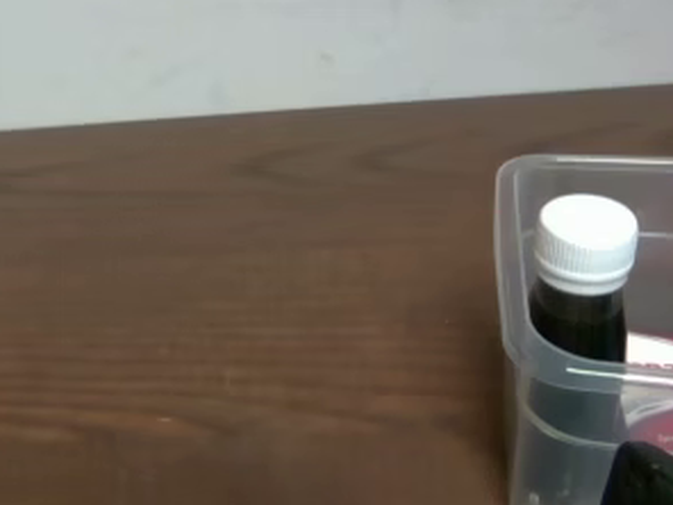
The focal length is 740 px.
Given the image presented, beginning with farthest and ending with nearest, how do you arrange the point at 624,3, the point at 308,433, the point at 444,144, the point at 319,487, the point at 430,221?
the point at 624,3, the point at 444,144, the point at 430,221, the point at 308,433, the point at 319,487

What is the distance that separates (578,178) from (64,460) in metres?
0.247

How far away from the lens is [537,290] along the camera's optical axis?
253 millimetres

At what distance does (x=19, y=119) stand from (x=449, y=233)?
1.283 feet

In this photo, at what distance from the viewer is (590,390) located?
21.7cm

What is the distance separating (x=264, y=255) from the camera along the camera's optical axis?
438 millimetres

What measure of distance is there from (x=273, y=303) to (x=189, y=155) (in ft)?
0.655

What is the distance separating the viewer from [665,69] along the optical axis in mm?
627

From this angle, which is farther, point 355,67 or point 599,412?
point 355,67

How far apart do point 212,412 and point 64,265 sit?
6.36 inches

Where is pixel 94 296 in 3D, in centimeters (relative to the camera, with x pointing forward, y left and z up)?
(40.6, 13.8, -2.5)

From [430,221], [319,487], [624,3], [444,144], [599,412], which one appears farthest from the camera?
[624,3]

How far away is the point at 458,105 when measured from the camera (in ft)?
1.995

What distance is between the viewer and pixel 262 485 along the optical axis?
11.86 inches

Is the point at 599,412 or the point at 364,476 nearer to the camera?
the point at 599,412

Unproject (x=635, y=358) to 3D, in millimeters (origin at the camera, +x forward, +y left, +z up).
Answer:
(301, -112, -40)

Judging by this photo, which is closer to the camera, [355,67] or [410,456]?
[410,456]

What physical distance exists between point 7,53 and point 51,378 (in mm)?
348

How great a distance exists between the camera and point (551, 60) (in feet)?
2.022

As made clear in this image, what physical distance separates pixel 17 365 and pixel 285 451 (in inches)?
5.86

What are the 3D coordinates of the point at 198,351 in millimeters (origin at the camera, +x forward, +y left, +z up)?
(369, 70, -50)

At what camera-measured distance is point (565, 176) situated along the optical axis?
12.39 inches

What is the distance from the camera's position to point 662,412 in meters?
0.219
